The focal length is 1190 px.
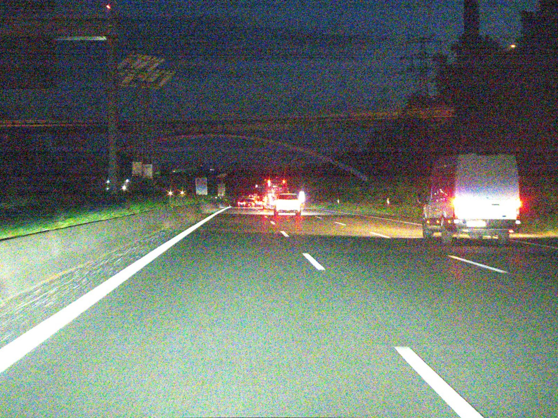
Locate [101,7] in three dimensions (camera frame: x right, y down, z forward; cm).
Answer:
(-619, -698, 4159)

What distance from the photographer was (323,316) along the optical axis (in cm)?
1440

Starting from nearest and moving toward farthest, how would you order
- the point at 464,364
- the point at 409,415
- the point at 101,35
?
the point at 409,415 < the point at 464,364 < the point at 101,35

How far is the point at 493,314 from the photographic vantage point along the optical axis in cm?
1485

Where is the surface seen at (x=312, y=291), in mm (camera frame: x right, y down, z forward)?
(509, 1235, 18068)

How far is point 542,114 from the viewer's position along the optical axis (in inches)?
3103

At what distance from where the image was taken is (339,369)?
1017 cm

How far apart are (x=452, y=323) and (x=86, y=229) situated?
39.7 ft

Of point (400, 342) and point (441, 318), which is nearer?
point (400, 342)

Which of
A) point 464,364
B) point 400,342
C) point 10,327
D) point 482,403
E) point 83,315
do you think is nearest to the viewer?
point 482,403

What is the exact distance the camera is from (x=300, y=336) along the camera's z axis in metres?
12.4

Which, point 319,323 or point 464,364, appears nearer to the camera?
point 464,364

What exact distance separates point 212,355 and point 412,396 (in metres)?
2.69

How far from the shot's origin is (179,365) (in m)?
10.4

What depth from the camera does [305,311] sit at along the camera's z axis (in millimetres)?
14964

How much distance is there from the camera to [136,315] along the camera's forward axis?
14.2m

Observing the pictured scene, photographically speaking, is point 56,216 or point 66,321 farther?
point 56,216

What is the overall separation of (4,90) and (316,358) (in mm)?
34327

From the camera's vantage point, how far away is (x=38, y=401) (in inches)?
339

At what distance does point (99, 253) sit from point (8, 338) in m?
13.1

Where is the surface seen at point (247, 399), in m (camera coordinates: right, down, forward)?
(-0.24, 1.40, 8.83)

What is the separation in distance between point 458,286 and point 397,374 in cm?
939

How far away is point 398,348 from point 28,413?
4541mm
